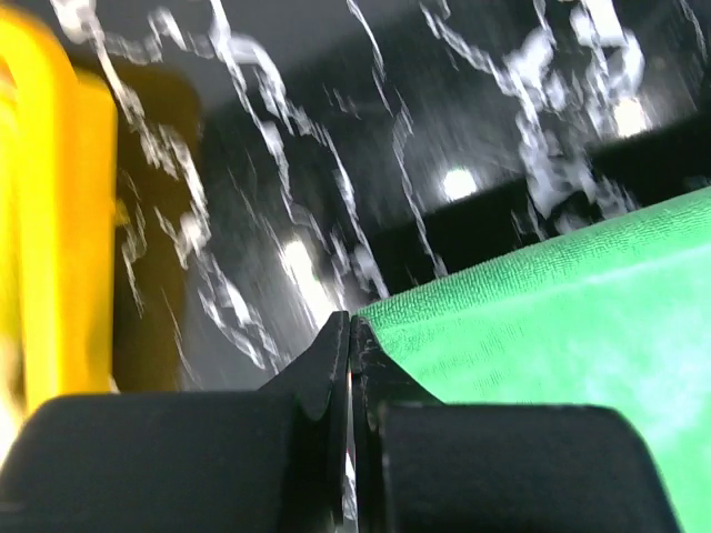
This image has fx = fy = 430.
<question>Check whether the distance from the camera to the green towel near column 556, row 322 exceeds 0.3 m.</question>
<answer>no</answer>
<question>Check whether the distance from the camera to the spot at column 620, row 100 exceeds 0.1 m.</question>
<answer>yes</answer>
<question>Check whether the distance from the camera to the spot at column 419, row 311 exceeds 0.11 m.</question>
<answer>yes</answer>
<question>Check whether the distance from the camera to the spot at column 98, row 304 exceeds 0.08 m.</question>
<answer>yes</answer>
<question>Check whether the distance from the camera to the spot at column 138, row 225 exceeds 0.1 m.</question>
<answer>yes</answer>
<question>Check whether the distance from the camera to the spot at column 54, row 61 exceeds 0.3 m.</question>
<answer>no</answer>
